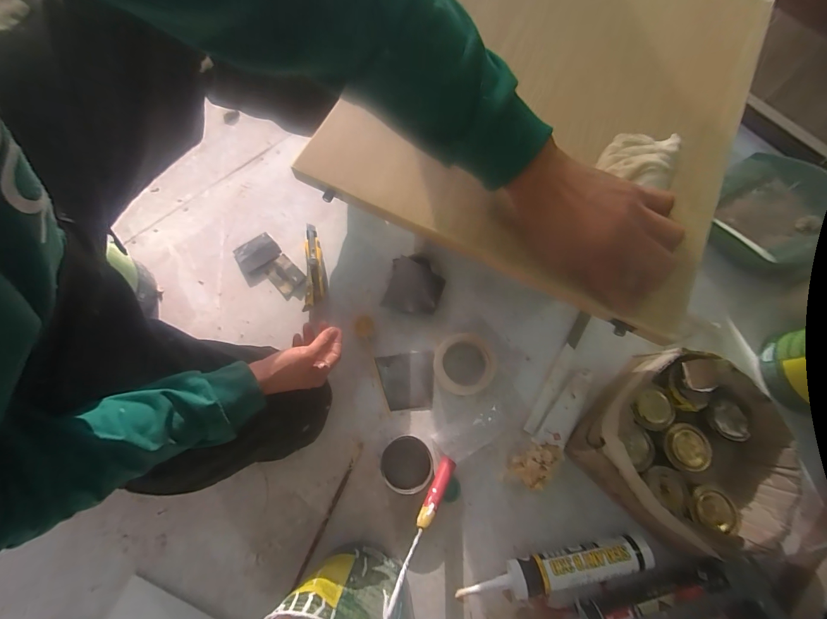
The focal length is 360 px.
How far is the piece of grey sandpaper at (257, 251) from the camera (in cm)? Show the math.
Edge pixels: (238, 266), (277, 244)
Real size parallel to the image plane: about 8.9 cm
Size in pixels = sqrt((277 - 238)^2 + (266 - 244)^2) = 45 px
Distance = focal length * real size / size in pixels = 360 * 8.9 / 45 = 71.2 cm
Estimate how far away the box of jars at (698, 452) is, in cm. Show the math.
Edge pixels: (604, 386), (780, 546)
Real size parallel to the image plane: about 38.2 cm
Size in pixels = sqrt((780 - 604)^2 + (546 - 386)^2) = 238 px
Distance = focal length * real size / size in pixels = 360 * 38.2 / 238 = 57.8 cm
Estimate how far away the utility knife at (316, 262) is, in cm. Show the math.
Edge pixels: (312, 224), (309, 310)
Real size parallel to the image plane: about 16.9 cm
Size in pixels = sqrt((312 - 309)^2 + (310 - 224)^2) = 86 px
Distance = focal length * real size / size in pixels = 360 * 16.9 / 86 = 70.7 cm
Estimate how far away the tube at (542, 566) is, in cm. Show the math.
Edge pixels: (454, 595), (651, 551)
Real size parallel to the image plane: about 31.0 cm
Size in pixels = sqrt((651 - 454)^2 + (595 - 551)^2) = 202 px
Distance = focal length * real size / size in pixels = 360 * 31.0 / 202 = 55.2 cm
